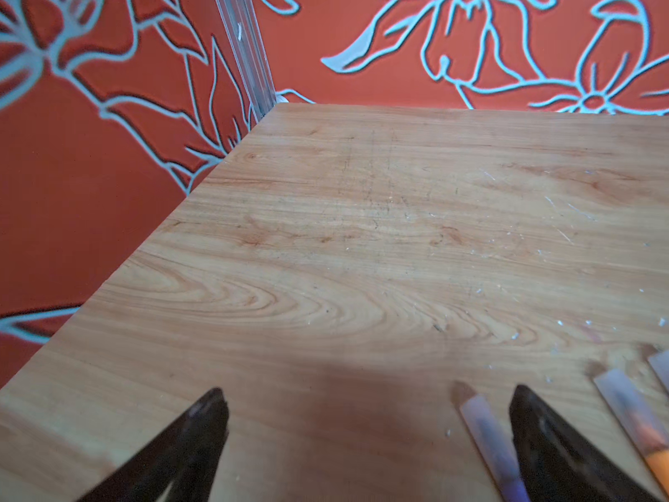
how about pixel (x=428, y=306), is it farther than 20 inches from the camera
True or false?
False.
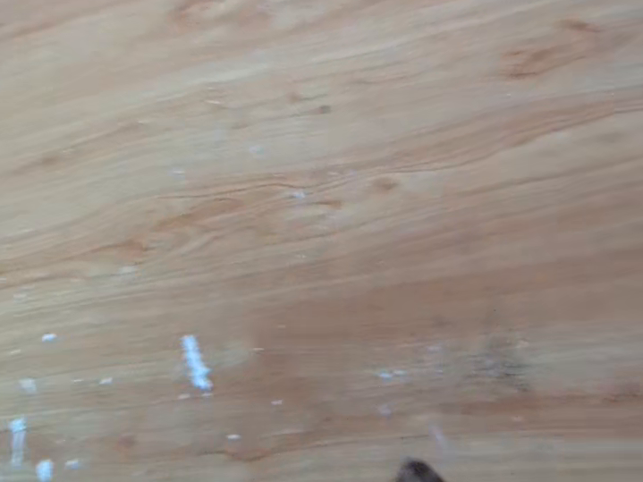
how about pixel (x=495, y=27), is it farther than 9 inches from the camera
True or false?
True.
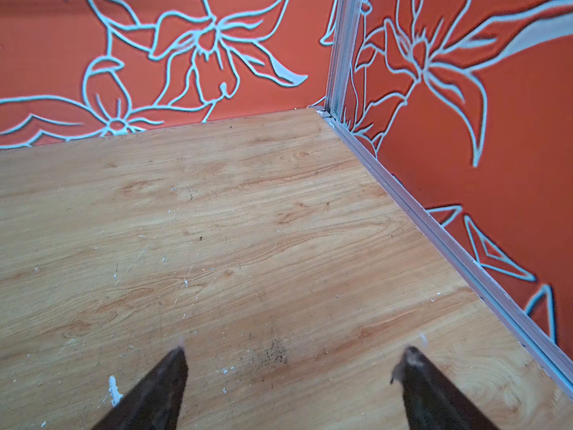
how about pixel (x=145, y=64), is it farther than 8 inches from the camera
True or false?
True.
